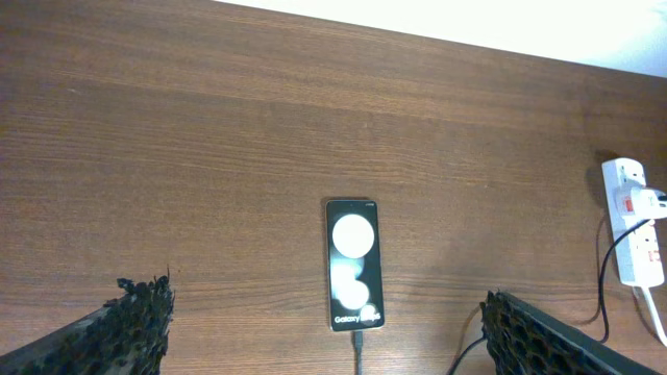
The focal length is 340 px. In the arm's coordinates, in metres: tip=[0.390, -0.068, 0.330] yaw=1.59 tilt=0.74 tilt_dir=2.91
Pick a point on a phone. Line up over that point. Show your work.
Phone: at (352, 233)
Where the gripper would land: (270, 283)
Error right in the picture ≈ 0.103 m
Error up in the picture ≈ 0.065 m
Picture right, in the arm's axes = (cos(yaw), sin(yaw)) = (cos(1.59), sin(1.59)) = (-0.019, 1.000)
Picture up, in the arm's axes = (-sin(yaw), cos(yaw)) = (-1.000, -0.019)
Move = error right × picture right + error up × picture up = 0.103 × (-0.019, 1.000) + 0.065 × (-1.000, -0.019) = (-0.067, 0.102) m
New position = tip + move = (0.390, -0.068) + (-0.067, 0.102) = (0.323, 0.034) m
Length of the move = √((-0.067)² + 0.102²) = 0.122 m
Lined up before moving (within 0.02 m)? 0.122 ≥ 0.02, so no
